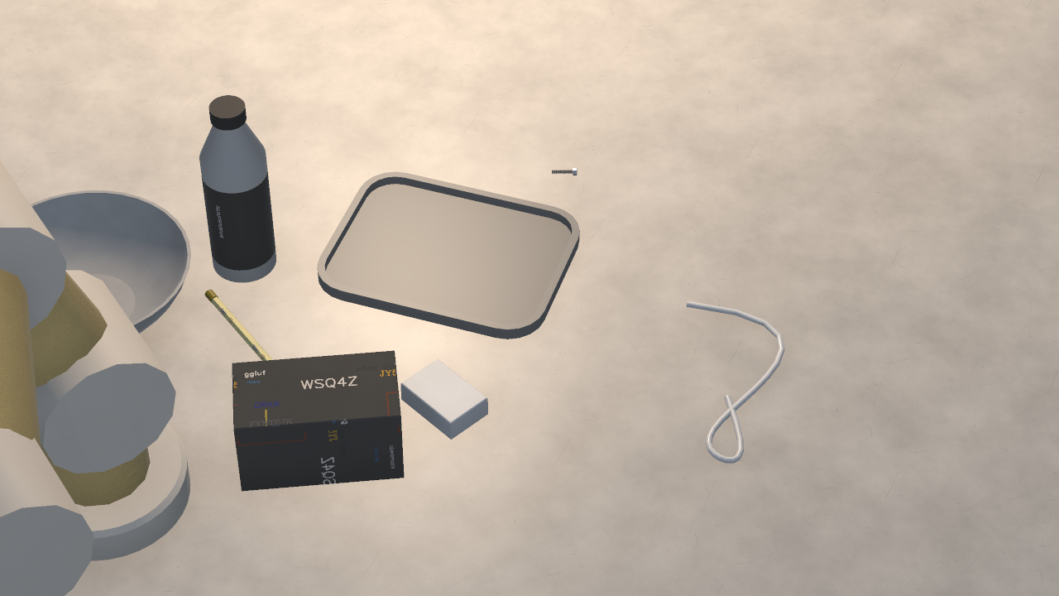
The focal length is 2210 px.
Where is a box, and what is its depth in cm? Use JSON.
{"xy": [317, 420], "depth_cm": 171.9}
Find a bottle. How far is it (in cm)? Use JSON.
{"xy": [237, 194], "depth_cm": 186.2}
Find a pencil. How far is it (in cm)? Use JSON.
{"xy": [237, 325], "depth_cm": 188.7}
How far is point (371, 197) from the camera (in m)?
2.011
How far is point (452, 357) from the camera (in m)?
1.872
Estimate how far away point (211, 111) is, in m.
1.826
